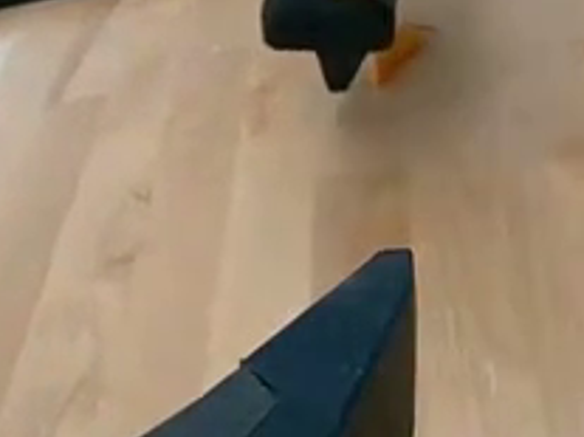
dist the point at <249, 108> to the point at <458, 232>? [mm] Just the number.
175

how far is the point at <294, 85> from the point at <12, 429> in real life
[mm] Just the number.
244

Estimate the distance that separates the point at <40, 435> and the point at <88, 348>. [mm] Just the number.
45

